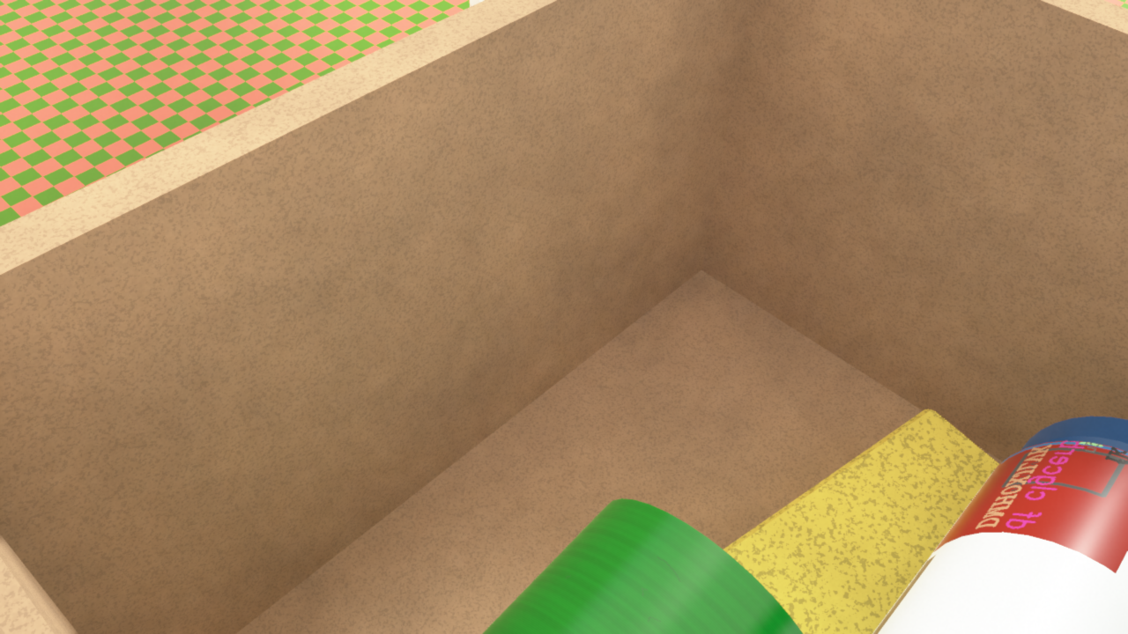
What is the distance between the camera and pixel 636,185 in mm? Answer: 343 mm.
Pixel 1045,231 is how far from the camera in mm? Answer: 298 mm.
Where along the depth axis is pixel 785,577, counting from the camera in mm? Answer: 283 mm.
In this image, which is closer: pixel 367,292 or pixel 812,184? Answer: Pixel 367,292.
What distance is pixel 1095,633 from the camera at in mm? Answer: 198 mm.
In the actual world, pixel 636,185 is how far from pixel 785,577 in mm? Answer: 143 mm.
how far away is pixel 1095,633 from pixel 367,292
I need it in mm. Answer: 191 mm.
